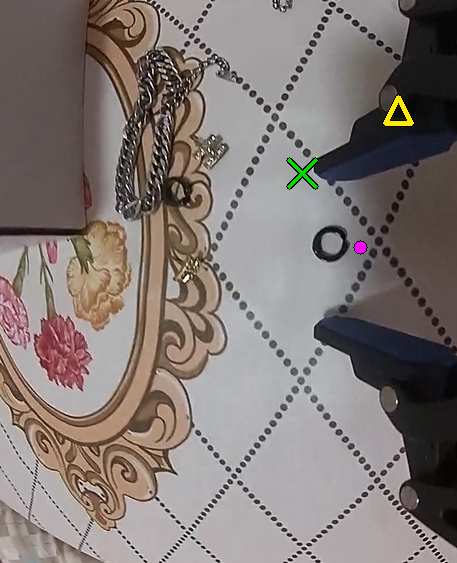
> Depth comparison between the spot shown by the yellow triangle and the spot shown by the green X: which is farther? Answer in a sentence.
Given the spot shown by the yellow triangle and the spot shown by the green X, the farther one from the lens is the spot shown by the green X.
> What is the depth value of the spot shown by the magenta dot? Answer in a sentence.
The distance from the camera to the spot shown by the magenta dot is 11.8 cm.
